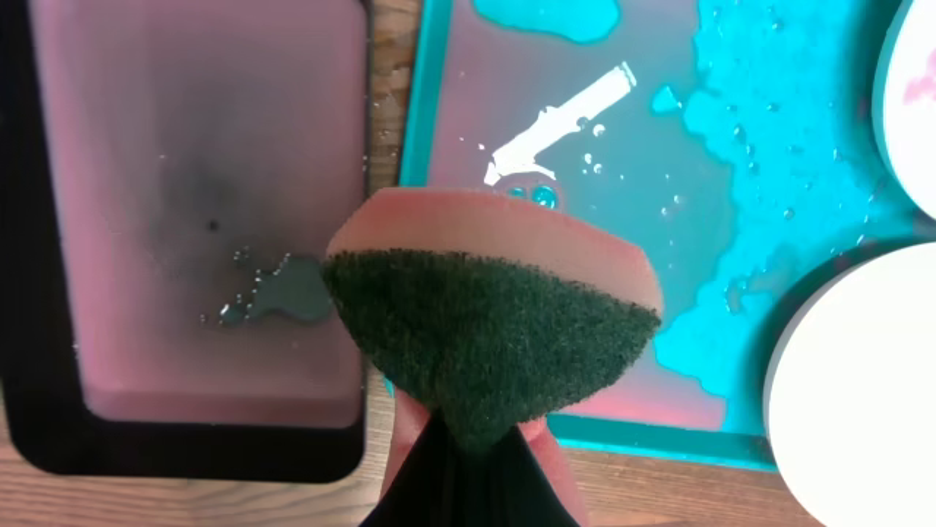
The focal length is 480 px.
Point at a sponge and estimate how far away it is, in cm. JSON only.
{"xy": [499, 299], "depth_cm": 7.2}
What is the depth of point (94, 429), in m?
0.286
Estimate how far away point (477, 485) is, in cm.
7.4
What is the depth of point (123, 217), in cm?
26.4
